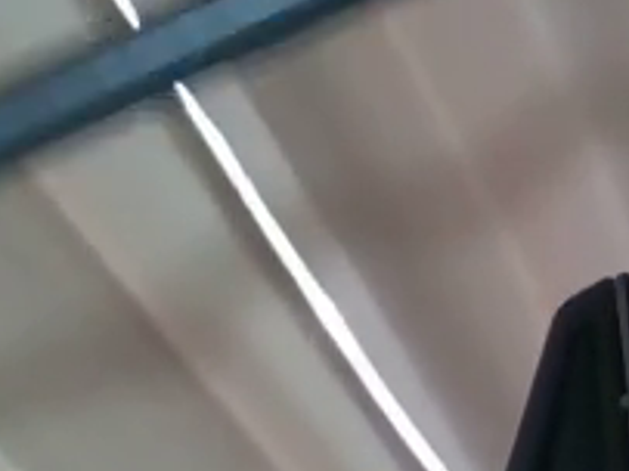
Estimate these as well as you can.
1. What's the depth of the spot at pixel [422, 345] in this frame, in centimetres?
74.4 cm
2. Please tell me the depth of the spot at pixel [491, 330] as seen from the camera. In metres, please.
0.720 m
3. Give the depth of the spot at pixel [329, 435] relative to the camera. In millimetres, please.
780 mm
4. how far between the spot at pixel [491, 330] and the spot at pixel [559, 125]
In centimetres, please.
16.8 cm
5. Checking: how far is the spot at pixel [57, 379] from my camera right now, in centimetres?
76.0 cm
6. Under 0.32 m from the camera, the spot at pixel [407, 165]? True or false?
false
